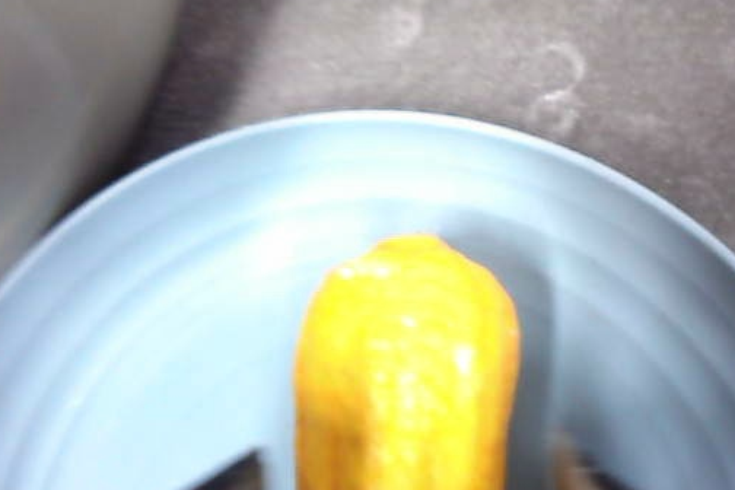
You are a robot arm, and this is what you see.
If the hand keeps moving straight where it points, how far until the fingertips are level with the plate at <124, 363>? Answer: Roughly 3.1 centimetres
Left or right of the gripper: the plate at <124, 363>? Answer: Left
